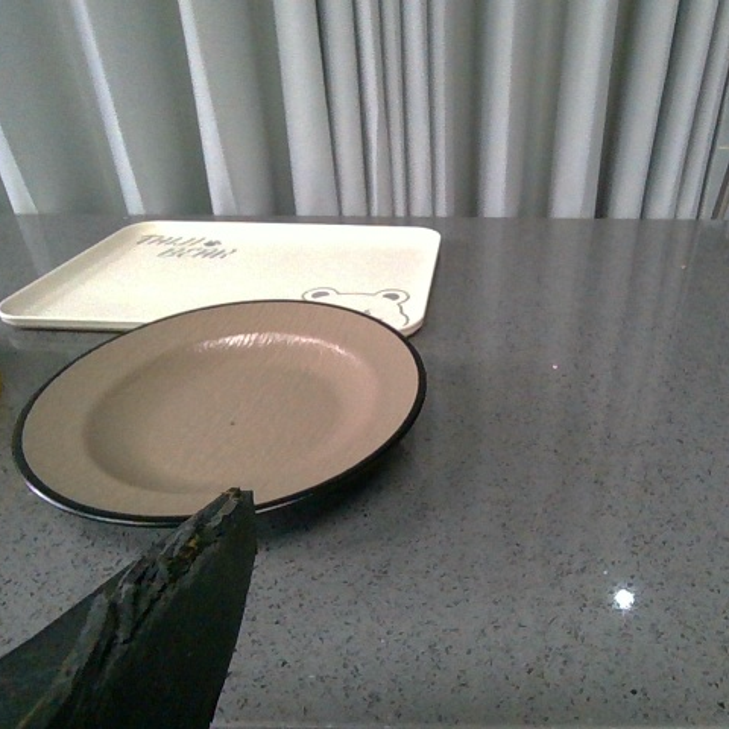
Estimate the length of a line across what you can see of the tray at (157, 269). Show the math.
True span ~ 37.6 cm
Edges: (48, 274), (432, 278)
Span in the image = sqrt((432 - 48)**2 + (278 - 274)**2) = 384 px
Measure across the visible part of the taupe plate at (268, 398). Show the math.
True span ~ 21.6 cm
Edges: (13, 440), (424, 383)
Span in the image = sqrt((424 - 13)**2 + (440 - 383)**2) = 415 px
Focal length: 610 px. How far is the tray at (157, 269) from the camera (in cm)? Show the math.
Distance = focal length * true span / span in the image = 610 * 37.6 / 384 = 59.7 cm
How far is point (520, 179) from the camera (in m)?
0.78
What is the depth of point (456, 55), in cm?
69.6
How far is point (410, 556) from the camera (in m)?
0.30
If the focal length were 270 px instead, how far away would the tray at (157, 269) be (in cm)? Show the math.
Distance = focal length * true span / span in the image = 270 * 37.6 / 384 = 26.4 cm
